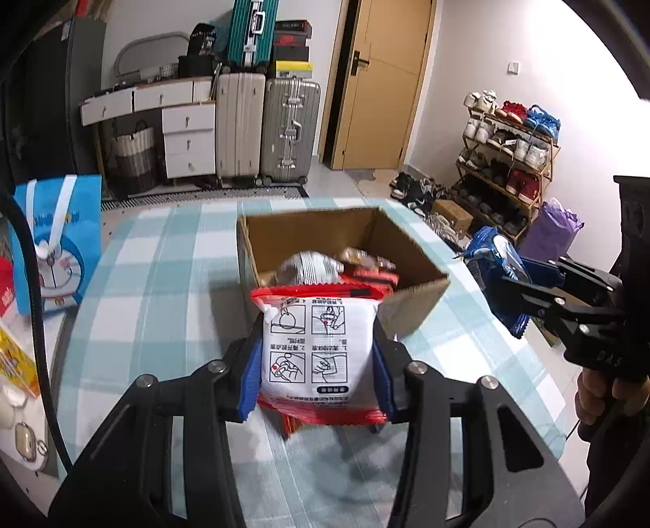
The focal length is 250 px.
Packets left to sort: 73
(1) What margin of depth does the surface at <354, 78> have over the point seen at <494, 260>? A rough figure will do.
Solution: 1.9 meters
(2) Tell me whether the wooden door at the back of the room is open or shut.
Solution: Shut
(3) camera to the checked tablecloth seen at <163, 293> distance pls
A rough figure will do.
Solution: 0.4 meters
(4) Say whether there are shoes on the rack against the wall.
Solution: Yes, there are shoes on the rack.
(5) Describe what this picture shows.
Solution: A black gripper holds a red and white packet in front of a cardboard box on a checked tablecloth, while another gripper holds a blue packet at the right, with suitcases and a shoe rack in the background.
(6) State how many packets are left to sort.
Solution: 73 packets
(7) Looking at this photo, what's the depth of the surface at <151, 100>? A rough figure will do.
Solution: 1.2 meters
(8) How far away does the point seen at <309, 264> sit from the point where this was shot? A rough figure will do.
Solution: 0.3 meters
